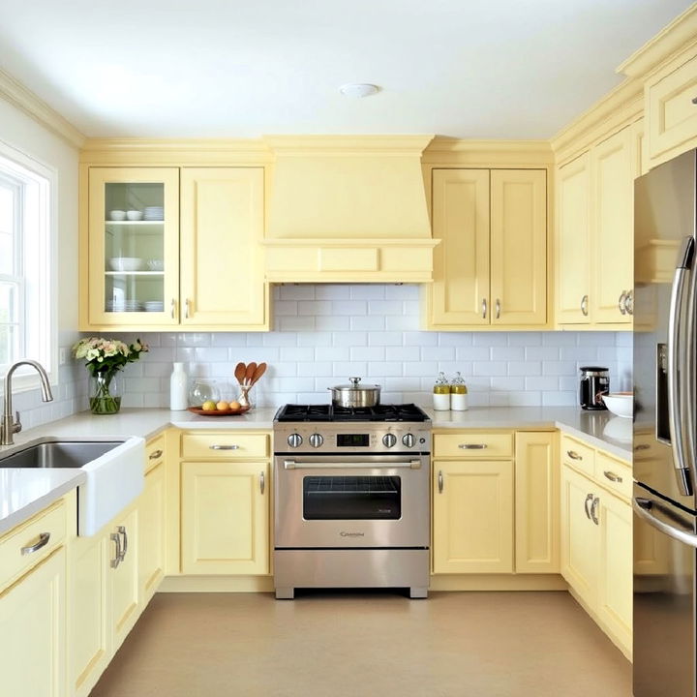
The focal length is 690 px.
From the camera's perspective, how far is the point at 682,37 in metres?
2.19

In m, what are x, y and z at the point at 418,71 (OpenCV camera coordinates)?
(0.29, -1.14, 2.84)

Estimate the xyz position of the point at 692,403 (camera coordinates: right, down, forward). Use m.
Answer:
(0.96, 0.15, 1.92)

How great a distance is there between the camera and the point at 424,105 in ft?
10.6

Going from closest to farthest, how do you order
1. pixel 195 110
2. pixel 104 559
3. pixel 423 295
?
pixel 104 559 < pixel 195 110 < pixel 423 295

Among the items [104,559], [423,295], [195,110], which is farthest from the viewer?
[423,295]

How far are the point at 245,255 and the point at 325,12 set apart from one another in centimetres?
171

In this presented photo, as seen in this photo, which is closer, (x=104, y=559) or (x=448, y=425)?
(x=104, y=559)

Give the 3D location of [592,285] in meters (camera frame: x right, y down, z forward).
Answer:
(1.21, -0.32, 3.41)

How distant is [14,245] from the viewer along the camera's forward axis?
333 cm

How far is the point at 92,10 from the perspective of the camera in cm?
231

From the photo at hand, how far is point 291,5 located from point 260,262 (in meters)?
1.73

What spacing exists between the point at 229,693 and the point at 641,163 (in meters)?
2.74

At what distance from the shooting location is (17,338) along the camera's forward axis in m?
3.33

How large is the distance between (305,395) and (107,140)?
71.9 inches

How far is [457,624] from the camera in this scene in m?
3.25

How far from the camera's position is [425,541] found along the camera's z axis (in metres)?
3.54

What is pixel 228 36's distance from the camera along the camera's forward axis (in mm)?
2510

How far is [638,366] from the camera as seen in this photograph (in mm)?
2271

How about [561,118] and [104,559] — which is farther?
[561,118]

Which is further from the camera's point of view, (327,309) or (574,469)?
(327,309)

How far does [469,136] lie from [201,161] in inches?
58.3

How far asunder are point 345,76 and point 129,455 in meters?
1.77
